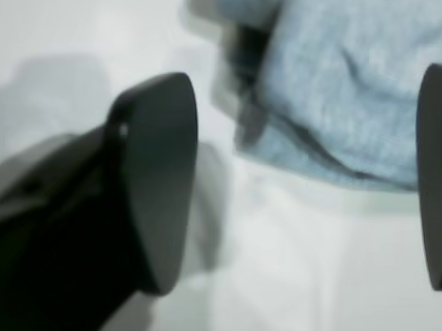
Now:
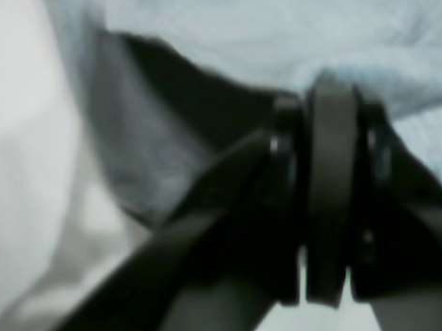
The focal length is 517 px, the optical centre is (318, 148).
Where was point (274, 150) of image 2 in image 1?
on the gripper
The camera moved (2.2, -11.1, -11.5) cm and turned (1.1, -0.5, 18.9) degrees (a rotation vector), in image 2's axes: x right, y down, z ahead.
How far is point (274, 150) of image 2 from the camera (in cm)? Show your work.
In image 1: it moves with the camera, so can't triangulate
Depth by eye ≈ 10.1 cm
